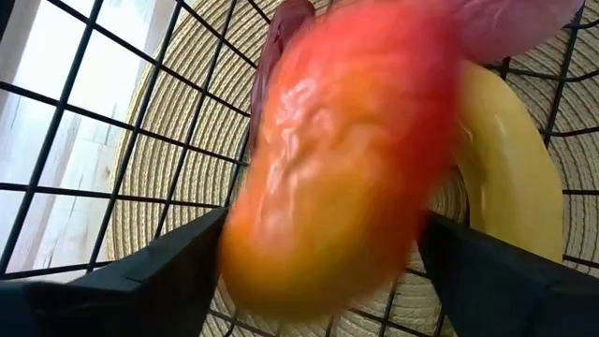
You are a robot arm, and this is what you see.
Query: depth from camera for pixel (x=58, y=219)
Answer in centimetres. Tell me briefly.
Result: From the viewpoint of this photo, pixel (x=58, y=219) is 20.9 cm away.
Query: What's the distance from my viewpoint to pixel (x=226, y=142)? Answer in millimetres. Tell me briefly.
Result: From the lens, pixel (x=226, y=142) is about 183 mm away.
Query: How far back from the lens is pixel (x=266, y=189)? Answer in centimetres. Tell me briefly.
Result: The camera sees pixel (x=266, y=189) at a depth of 8.4 cm.
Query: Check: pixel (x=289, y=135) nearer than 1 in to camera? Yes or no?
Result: no
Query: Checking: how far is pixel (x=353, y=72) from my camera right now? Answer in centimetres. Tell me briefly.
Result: Measured from the camera, pixel (x=353, y=72) is 8.4 cm away.
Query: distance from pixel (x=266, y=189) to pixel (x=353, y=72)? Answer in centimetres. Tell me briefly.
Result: Straight-line distance, pixel (x=266, y=189) to pixel (x=353, y=72): 4.1 cm.
